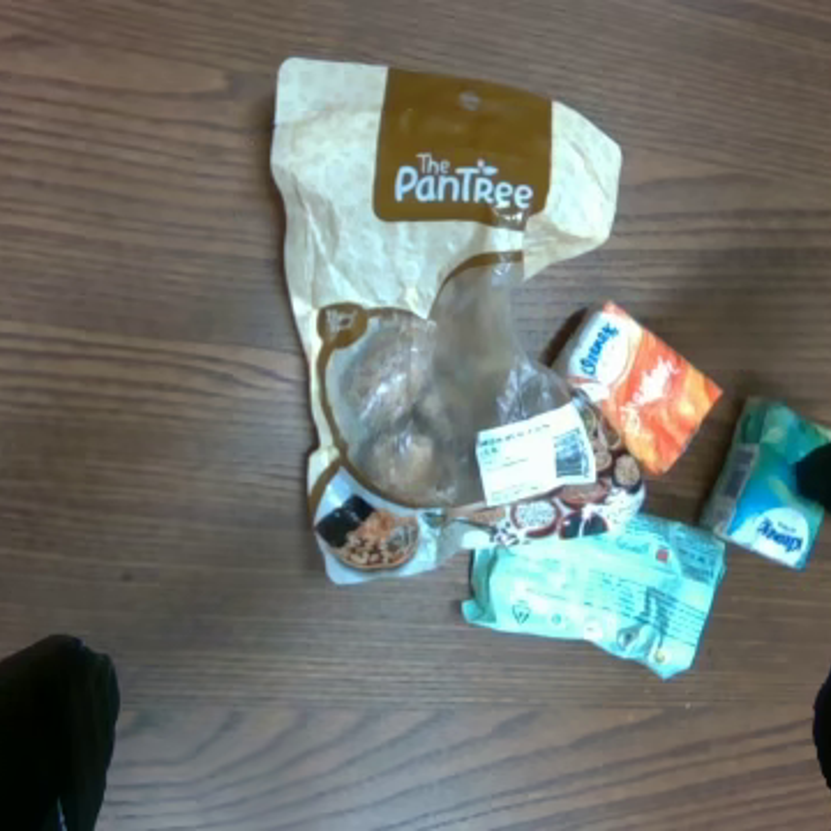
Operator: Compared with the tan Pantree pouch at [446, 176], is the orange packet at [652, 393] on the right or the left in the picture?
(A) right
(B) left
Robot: A
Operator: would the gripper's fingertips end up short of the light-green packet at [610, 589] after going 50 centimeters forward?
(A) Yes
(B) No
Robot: B
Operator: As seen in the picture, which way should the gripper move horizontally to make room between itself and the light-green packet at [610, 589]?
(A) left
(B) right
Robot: A
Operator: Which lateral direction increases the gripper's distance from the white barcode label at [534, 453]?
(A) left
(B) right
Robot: A
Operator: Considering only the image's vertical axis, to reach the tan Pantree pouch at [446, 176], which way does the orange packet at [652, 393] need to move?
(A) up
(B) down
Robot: A
